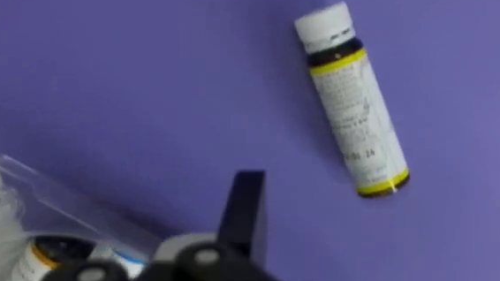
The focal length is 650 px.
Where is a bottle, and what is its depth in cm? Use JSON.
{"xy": [344, 79], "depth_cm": 25.0}
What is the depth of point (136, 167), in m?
0.28
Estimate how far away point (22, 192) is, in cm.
28.2
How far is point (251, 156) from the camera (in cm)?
28.5
